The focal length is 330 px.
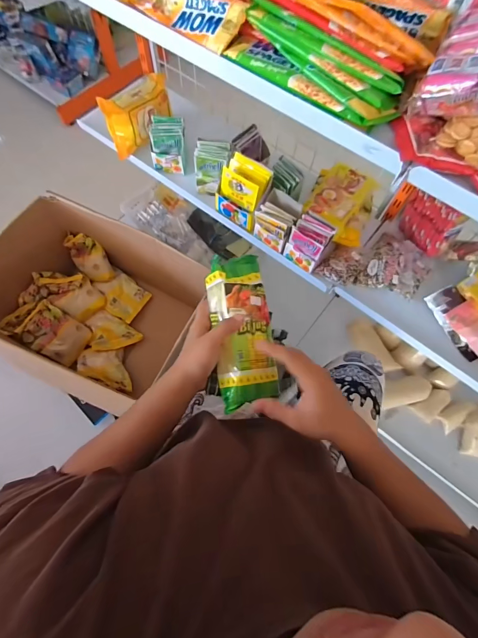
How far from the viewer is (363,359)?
756 millimetres

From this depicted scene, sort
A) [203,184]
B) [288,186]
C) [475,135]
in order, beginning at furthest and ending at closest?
[203,184] > [288,186] > [475,135]

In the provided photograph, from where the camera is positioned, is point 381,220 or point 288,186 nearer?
point 288,186

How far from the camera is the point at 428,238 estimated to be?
781mm

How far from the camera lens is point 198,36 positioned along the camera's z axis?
536 mm

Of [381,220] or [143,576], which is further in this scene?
[381,220]

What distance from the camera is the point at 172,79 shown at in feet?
3.373

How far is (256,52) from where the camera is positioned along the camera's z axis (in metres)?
0.508

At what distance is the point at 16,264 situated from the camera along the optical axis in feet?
3.309

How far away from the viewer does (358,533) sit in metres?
0.283

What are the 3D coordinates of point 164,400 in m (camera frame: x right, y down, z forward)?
(-0.093, 0.102, 0.417)

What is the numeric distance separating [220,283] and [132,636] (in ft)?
1.165

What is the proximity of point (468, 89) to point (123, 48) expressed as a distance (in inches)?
70.79

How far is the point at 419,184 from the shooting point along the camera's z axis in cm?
47.3

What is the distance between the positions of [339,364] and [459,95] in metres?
0.523

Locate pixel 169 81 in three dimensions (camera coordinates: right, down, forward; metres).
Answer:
(-0.214, -0.734, 1.033)

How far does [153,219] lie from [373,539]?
1.160 m

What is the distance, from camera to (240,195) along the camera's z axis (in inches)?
30.63

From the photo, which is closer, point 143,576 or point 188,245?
point 143,576

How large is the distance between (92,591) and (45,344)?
3.485ft

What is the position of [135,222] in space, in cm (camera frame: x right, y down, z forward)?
(-37.4, -34.9, 120.7)

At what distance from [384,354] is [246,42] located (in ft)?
3.103

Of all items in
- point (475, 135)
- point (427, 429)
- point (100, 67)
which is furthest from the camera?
point (100, 67)
